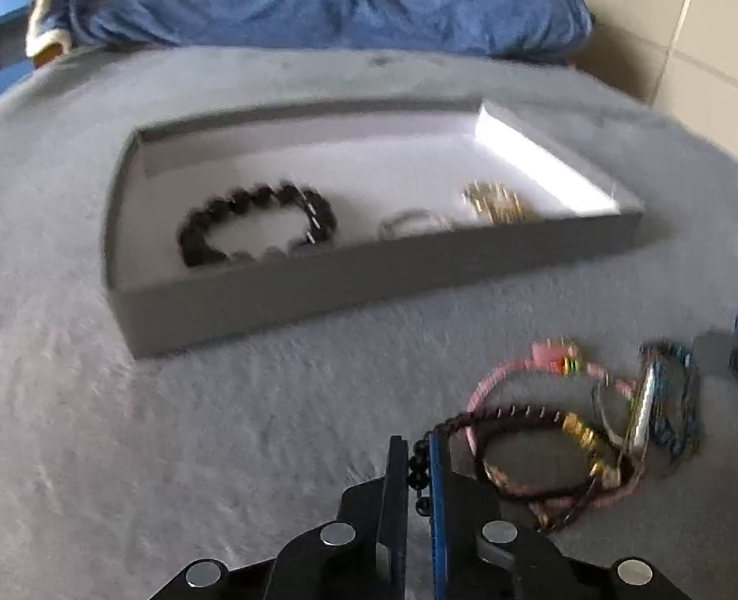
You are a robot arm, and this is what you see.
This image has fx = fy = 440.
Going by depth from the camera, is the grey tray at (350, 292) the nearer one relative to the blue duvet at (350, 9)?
yep
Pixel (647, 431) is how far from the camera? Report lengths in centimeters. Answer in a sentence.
Seen from the camera, pixel (647, 431) lies at a depth of 14.1 centimeters.
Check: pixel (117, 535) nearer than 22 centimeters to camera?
yep
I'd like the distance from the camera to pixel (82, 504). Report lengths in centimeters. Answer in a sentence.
Pixel (82, 504) lies at roughly 10.8 centimeters from the camera.
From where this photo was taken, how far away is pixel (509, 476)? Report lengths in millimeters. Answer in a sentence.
The range from the camera to pixel (509, 476) is 130 millimeters.
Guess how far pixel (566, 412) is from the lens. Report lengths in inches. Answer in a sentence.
From the lens, pixel (566, 412) is about 5.9 inches away.
